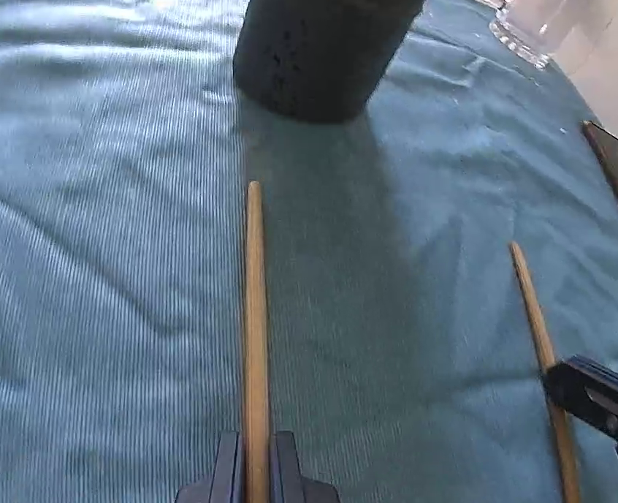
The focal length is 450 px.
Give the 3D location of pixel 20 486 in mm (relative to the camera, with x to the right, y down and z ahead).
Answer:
(-79, 62, 92)

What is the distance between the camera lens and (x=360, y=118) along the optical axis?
0.235 meters

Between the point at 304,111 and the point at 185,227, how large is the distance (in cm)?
8.9

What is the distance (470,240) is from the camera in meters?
0.210

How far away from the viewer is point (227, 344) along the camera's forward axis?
5.48 inches

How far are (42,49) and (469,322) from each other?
251mm

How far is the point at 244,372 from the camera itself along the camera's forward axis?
0.446 ft

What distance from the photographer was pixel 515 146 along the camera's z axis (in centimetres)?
28.5

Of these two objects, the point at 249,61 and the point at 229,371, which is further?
the point at 249,61

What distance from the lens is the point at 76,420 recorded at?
0.109 metres

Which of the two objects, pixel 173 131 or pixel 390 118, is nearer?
pixel 173 131

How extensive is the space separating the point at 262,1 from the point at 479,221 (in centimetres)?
14.8

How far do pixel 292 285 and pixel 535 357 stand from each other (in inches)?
4.66

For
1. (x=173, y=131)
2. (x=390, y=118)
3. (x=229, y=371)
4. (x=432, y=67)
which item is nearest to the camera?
(x=229, y=371)

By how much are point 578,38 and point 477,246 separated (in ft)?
1.962

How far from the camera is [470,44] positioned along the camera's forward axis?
1.233 ft

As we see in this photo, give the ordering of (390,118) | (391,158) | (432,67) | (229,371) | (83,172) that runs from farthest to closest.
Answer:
1. (432,67)
2. (390,118)
3. (391,158)
4. (83,172)
5. (229,371)

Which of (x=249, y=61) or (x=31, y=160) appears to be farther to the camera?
(x=249, y=61)

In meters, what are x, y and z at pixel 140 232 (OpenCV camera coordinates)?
(-0.059, -0.008, 0.152)

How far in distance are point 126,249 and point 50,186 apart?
43mm

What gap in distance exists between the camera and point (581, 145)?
350 mm

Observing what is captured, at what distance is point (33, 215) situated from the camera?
5.53 inches

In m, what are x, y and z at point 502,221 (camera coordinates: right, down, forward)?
(0.105, -0.019, 0.229)
